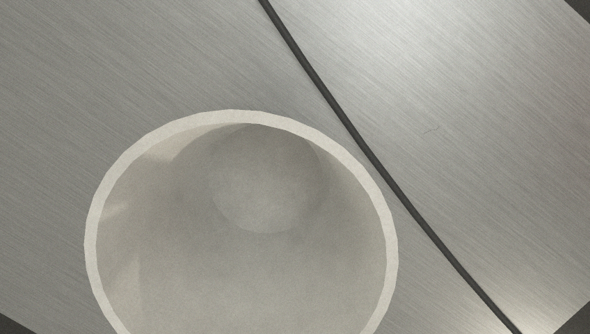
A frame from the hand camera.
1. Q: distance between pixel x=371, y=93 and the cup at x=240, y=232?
The actual distance between pixel x=371, y=93 and the cup at x=240, y=232 is close to 8.4cm.
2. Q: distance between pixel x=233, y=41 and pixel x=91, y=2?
The actual distance between pixel x=233, y=41 and pixel x=91, y=2 is close to 5.9cm.
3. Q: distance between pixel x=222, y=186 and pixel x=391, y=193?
The actual distance between pixel x=222, y=186 and pixel x=391, y=193 is close to 7.6cm.
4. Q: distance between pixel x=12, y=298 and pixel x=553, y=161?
The actual distance between pixel x=12, y=298 and pixel x=553, y=161 is close to 26.6cm.
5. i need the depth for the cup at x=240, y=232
The camera is separated from the cup at x=240, y=232 by 17.5cm.
